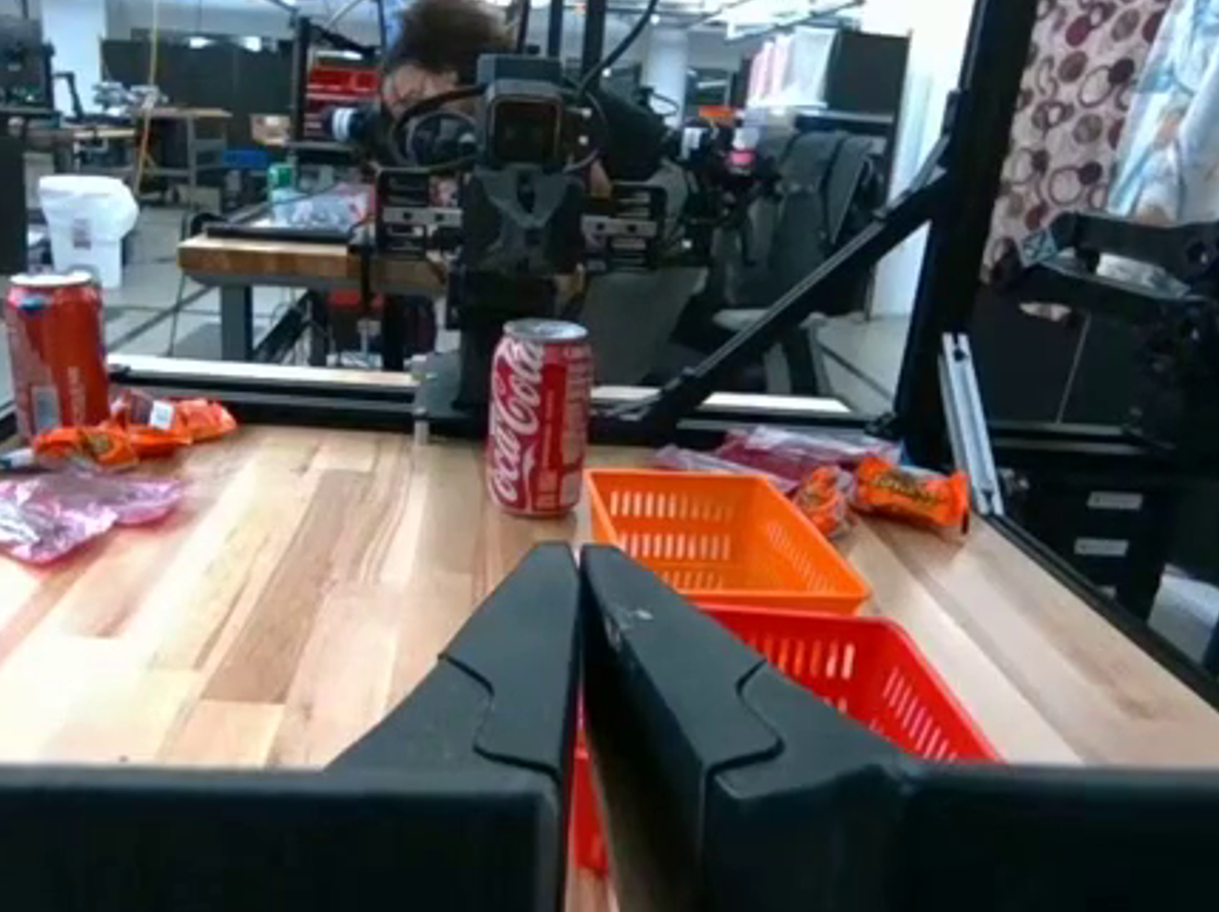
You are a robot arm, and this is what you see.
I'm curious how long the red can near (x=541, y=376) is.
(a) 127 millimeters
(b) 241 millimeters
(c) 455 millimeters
a

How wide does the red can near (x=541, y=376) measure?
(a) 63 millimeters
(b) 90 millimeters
a

